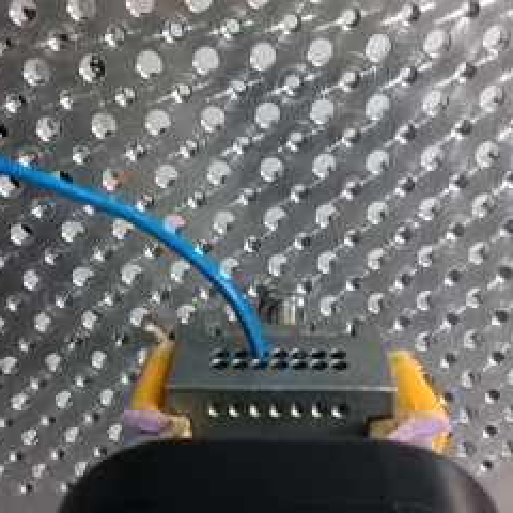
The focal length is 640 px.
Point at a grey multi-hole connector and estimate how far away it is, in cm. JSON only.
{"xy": [308, 392], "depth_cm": 12.4}
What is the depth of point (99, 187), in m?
0.25
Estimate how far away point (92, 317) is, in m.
0.27
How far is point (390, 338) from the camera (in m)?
0.28
